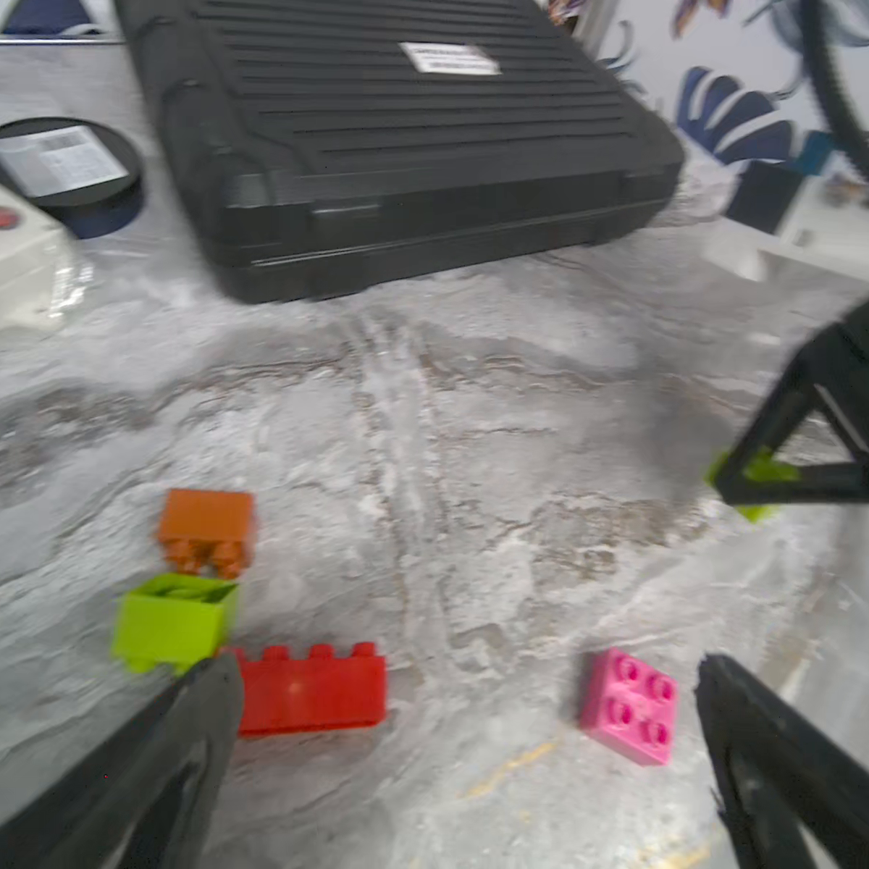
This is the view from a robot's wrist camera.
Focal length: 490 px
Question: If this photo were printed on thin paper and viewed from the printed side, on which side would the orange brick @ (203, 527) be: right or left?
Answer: Left.

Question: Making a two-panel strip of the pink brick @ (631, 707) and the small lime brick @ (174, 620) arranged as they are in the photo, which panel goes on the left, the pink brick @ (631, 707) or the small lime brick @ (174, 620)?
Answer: The small lime brick.

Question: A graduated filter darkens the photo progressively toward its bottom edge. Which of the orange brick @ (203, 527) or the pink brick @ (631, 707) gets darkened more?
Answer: The pink brick.

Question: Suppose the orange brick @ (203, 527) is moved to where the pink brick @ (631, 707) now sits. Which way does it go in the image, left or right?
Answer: Right.

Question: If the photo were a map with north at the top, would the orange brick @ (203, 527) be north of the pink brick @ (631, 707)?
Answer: Yes.

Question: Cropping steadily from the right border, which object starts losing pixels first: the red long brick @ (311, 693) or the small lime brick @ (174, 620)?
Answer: The red long brick.

